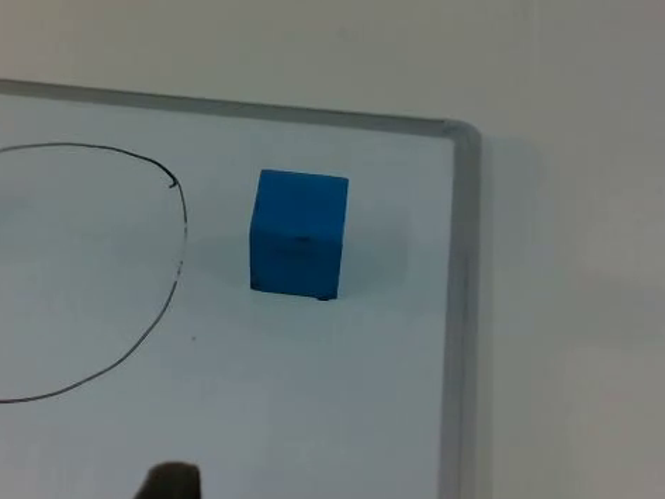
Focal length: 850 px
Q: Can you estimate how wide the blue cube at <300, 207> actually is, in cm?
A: 4.8
